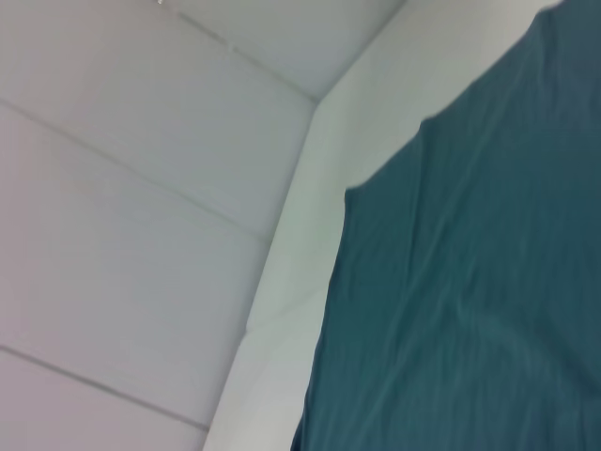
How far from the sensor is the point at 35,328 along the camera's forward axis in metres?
0.953

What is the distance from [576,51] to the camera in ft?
1.726

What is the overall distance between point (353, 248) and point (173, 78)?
0.669m

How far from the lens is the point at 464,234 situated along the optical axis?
0.555 m

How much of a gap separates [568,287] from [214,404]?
779 mm

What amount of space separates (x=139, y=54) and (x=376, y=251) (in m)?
0.775

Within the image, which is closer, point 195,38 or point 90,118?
point 90,118

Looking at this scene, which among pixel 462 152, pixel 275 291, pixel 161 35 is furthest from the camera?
pixel 161 35

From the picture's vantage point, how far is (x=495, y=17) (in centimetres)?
71.7

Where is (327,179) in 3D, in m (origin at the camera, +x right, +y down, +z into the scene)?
(0.040, -0.089, 1.048)

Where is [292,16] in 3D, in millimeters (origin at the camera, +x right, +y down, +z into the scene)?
(-28, -447, 1212)

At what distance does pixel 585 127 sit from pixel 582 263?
12.8cm

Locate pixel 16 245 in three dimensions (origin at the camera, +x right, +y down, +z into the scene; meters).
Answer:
(-0.493, 0.030, 0.980)

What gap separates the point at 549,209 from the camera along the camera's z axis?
18.07 inches

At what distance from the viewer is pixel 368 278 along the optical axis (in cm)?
70.3

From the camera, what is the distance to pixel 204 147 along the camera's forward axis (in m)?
1.214

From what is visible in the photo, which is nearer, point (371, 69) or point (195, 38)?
point (371, 69)

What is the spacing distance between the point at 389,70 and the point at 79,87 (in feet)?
1.986

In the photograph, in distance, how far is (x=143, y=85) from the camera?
119.6 cm

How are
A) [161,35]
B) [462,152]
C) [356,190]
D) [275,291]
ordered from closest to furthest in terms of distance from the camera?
[462,152] → [356,190] → [275,291] → [161,35]

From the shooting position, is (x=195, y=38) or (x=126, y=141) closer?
(x=126, y=141)

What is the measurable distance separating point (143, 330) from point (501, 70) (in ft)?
2.418

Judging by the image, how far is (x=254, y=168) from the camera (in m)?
1.254
